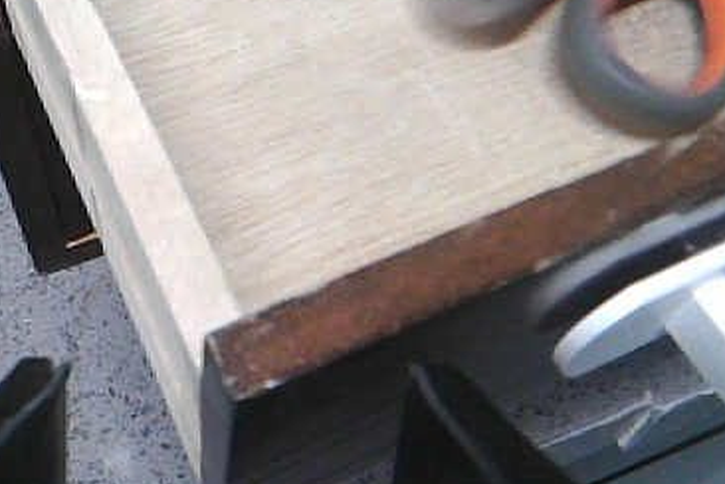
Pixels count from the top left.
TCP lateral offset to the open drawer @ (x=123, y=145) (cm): 1.7 to the left
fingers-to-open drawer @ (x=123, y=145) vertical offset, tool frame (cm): 1.9 up
